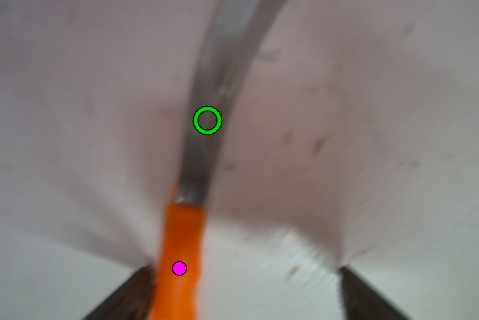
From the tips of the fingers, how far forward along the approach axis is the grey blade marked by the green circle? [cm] 0.7 cm
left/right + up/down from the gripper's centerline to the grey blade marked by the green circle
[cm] 1.2 cm to the left, 7.2 cm up
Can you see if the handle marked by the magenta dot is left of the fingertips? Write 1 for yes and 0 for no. 1
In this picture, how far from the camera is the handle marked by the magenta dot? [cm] 8.6 cm
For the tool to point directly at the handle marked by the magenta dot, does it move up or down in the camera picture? Up
